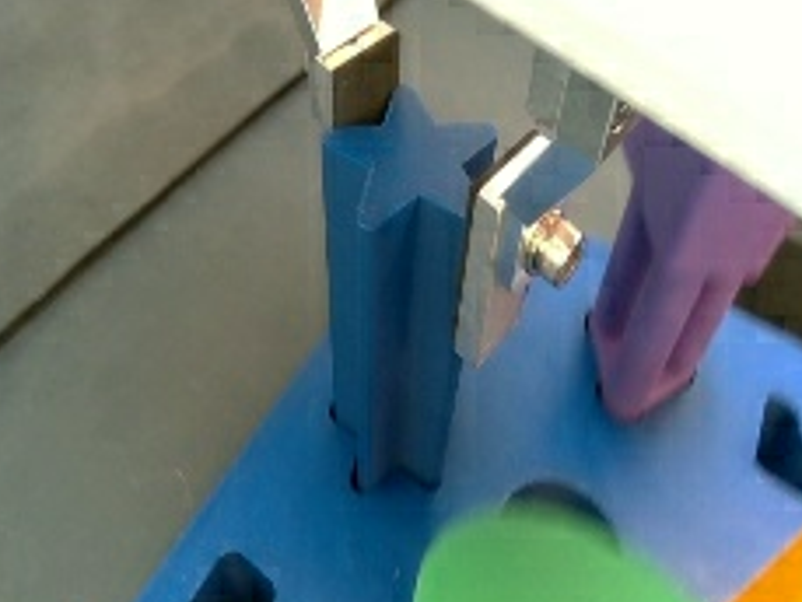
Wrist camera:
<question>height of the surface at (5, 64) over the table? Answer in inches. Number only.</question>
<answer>2.7</answer>
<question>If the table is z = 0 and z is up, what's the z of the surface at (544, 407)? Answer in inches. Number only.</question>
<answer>2.0</answer>
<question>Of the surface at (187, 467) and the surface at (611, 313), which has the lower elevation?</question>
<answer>surface at (187, 467)</answer>
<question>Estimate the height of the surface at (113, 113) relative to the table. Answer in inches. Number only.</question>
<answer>1.5</answer>
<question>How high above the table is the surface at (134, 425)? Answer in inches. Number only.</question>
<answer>0.0</answer>
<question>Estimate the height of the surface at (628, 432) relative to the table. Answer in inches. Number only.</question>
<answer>2.0</answer>
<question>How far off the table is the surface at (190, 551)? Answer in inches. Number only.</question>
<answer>1.9</answer>
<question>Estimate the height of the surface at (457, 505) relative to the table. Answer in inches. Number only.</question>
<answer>2.0</answer>
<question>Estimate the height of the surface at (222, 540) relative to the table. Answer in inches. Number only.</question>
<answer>1.9</answer>
